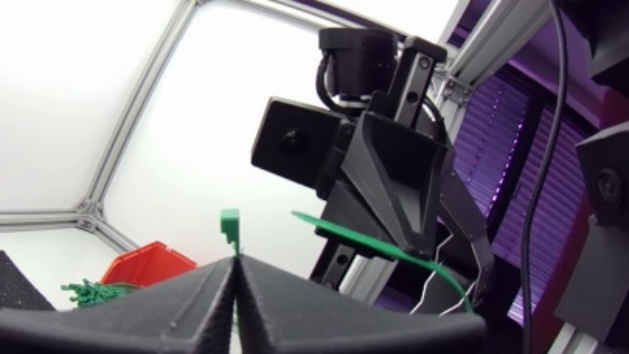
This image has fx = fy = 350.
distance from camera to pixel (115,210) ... 33.9in.
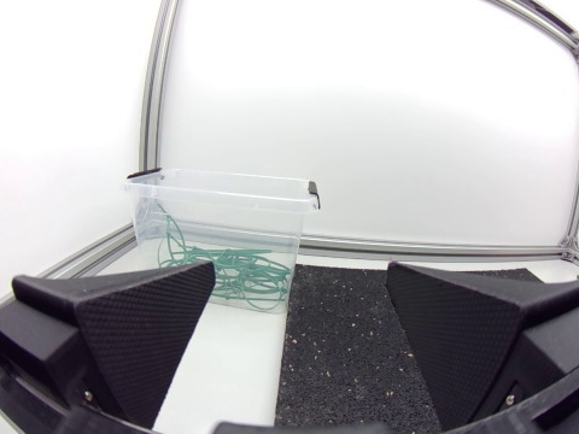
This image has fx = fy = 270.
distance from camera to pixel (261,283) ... 14.5in.
